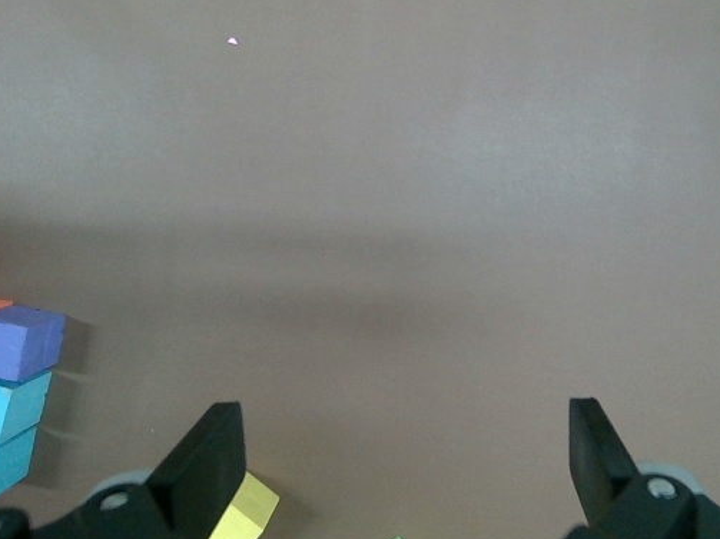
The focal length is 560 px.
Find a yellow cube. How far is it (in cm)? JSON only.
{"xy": [245, 518], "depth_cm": 57.1}
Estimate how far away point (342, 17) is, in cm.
61.3
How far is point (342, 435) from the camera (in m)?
0.630
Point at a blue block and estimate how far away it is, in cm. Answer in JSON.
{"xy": [13, 406], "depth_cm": 57.9}
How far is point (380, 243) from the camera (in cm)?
62.1
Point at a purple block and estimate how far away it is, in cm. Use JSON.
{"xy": [22, 338], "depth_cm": 57.0}
